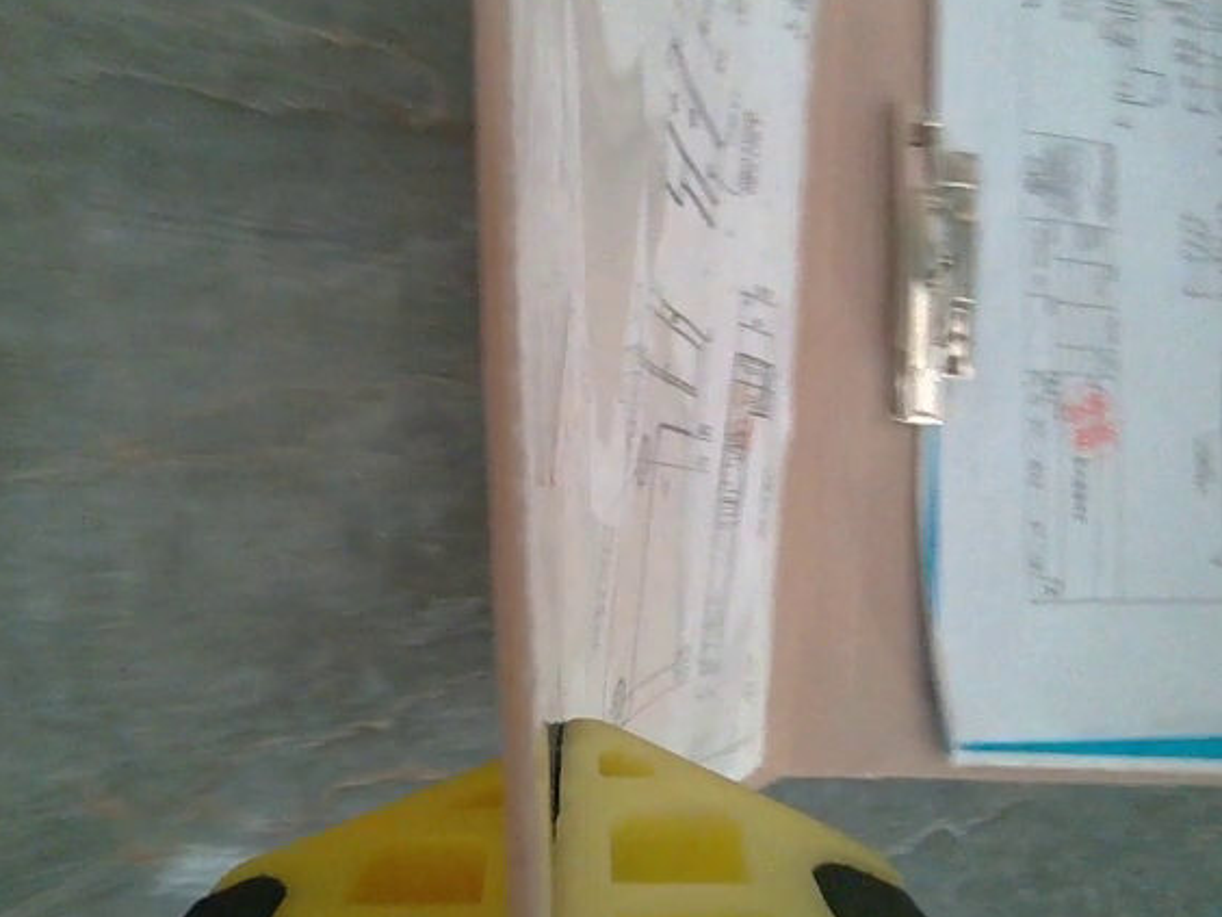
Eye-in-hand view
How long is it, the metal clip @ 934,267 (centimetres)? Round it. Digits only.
9
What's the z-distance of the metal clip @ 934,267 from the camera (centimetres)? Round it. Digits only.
26
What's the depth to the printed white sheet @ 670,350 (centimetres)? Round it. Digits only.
23
